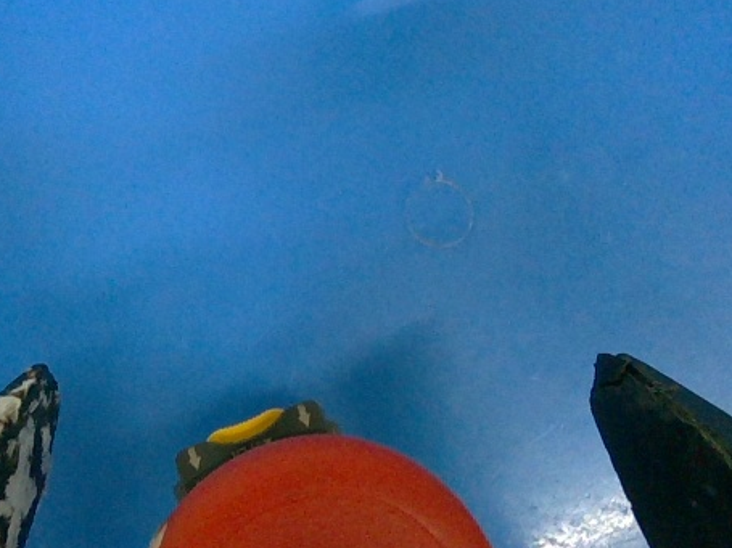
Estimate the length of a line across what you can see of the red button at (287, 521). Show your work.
Actual size ~ 3.5 cm
Edge pixels: (168, 521), (477, 521)
Size in the image = 477 - 168 = 309 px
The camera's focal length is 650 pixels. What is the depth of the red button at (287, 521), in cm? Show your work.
Depth = focal length * actual size / size in the image = 650 * 3.5 / 309 = 7.4 cm
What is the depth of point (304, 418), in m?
0.109
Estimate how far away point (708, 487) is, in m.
0.076
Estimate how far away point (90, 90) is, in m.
0.151
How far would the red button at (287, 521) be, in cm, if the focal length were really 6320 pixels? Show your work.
Depth = focal length * actual size / size in the image = 6320 * 3.5 / 309 = 71.6 cm
